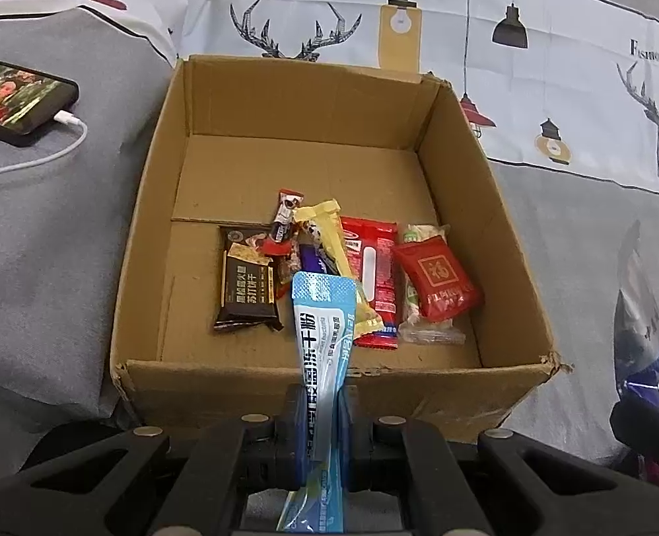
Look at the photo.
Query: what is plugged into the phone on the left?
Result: a white cable
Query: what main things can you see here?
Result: cardboard box, wrapped snacks, blue and white sachet, phone, white cable, printed cloth, black gripper
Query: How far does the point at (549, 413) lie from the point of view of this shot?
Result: approx. 40.8 centimeters
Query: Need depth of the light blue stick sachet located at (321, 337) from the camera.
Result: approx. 15.9 centimeters
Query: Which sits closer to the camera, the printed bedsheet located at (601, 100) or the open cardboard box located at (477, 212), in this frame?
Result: the open cardboard box
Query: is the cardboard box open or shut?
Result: open
